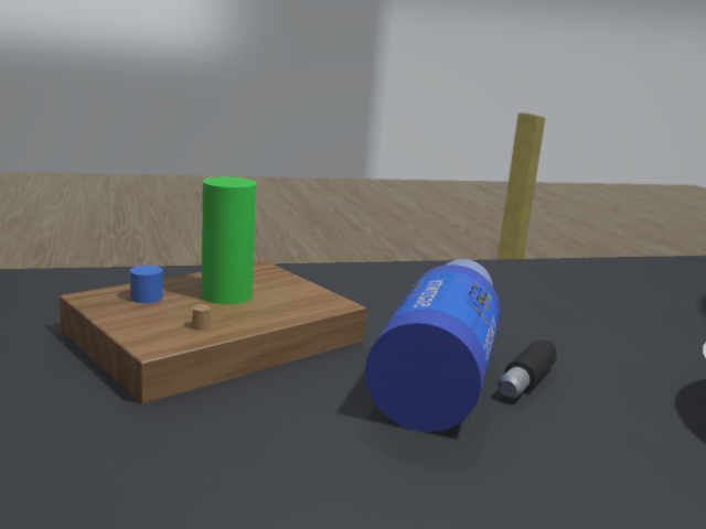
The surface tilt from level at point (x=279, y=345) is 90 degrees.
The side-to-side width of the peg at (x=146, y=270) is 1.4 cm.
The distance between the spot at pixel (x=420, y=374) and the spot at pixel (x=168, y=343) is 10.2 cm.
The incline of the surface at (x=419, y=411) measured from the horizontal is 90 degrees.
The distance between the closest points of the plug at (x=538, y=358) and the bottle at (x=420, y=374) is 0.8 cm.
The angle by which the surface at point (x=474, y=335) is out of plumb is 42 degrees.
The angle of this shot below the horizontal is 17 degrees.
